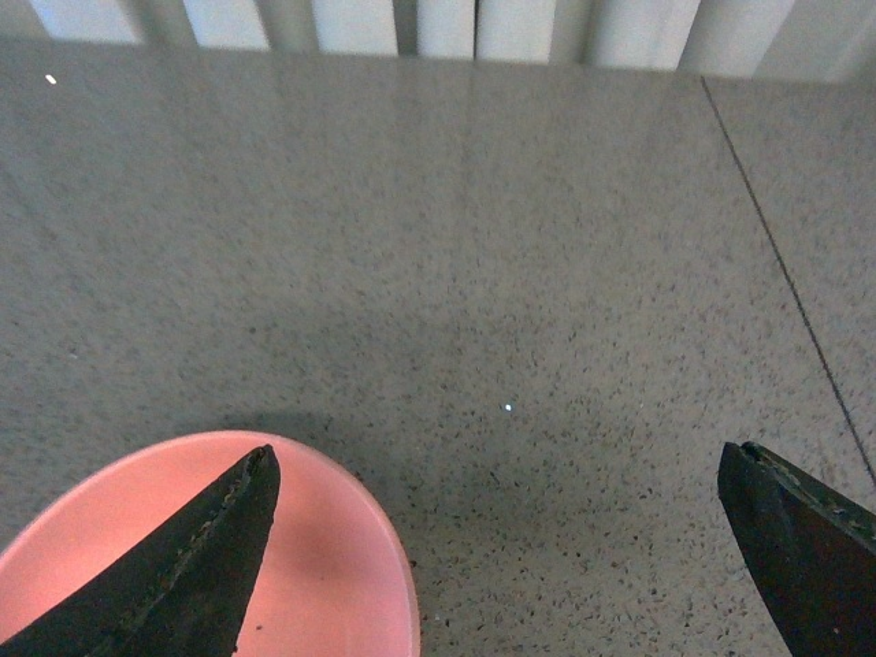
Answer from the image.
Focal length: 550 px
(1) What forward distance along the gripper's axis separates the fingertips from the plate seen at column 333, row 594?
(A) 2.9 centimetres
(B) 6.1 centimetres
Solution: (B)
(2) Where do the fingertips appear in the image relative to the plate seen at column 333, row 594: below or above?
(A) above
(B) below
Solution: (A)
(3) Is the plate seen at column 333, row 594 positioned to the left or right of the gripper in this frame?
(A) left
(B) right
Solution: (A)
